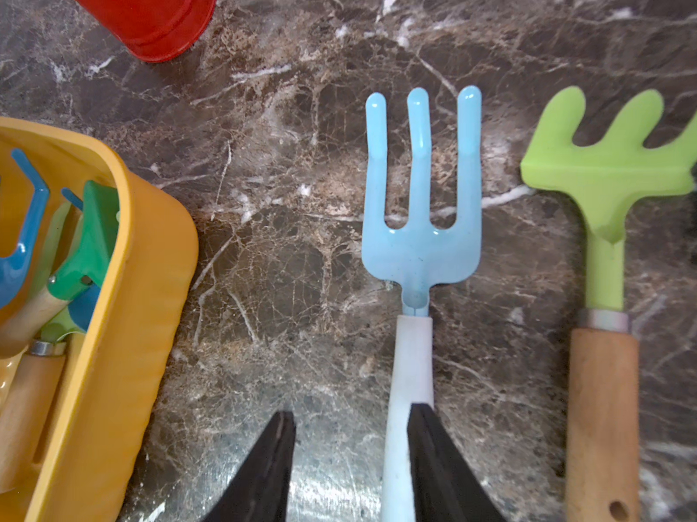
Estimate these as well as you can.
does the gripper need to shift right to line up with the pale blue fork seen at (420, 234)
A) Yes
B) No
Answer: A
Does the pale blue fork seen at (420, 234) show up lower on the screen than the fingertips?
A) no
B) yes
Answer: A
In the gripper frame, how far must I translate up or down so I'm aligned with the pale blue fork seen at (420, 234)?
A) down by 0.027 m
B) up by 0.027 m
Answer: B
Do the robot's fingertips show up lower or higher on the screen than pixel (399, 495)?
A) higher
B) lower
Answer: A
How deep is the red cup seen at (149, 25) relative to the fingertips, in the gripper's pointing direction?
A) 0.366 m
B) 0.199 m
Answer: B
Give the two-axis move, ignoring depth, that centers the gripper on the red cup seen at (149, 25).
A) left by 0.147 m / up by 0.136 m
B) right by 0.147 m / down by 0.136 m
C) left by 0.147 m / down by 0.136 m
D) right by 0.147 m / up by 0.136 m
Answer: A
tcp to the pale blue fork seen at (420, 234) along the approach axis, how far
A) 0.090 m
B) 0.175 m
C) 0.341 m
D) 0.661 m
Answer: A
